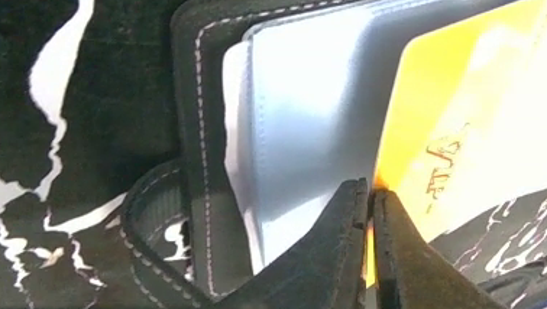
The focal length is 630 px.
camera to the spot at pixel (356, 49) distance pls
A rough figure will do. Maybe 13 centimeters.
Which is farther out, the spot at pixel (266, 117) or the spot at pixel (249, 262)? Looks like the spot at pixel (249, 262).
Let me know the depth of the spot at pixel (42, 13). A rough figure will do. Approximately 10 centimeters.
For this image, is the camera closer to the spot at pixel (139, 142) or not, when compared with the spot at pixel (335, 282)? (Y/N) N.
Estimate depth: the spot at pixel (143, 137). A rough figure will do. That's 13 centimeters.
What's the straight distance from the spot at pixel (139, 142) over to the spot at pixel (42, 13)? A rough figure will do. It's about 4 centimeters.
